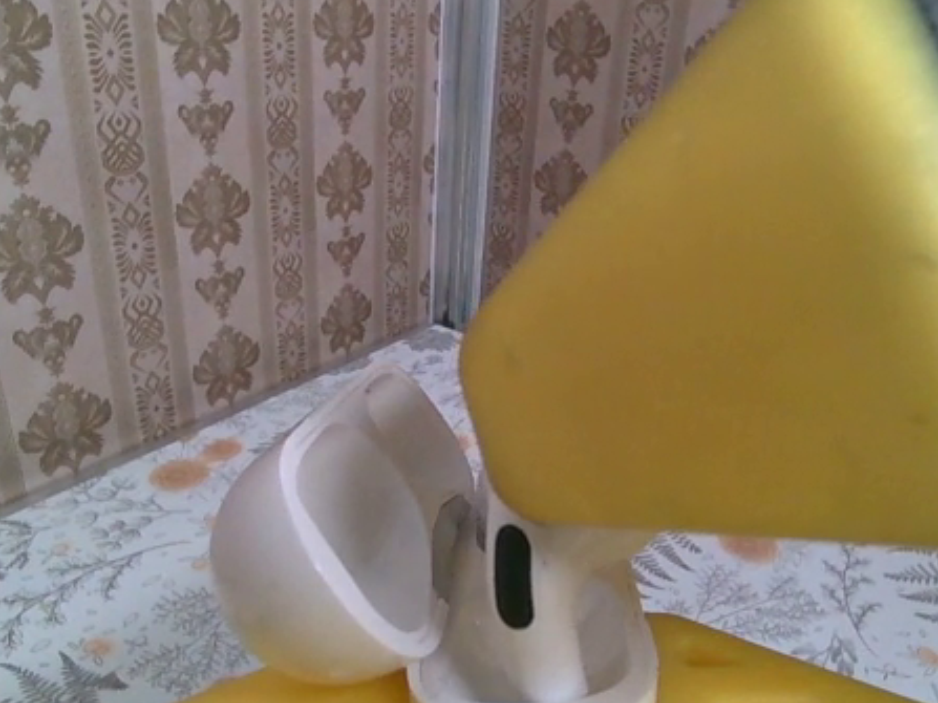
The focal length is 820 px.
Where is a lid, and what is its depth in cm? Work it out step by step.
Location: (330, 540)
Edge pixels: (279, 445), (433, 647)
Apparent size = √((433 - 279)² + (647 - 445)²) = 254 px
True size ≈ 2.0 cm
Depth = focal length · true size / apparent size = 820 · 2.0 / 254 = 6.5 cm
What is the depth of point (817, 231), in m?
0.041
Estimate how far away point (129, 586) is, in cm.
48.8
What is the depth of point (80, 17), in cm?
51.8
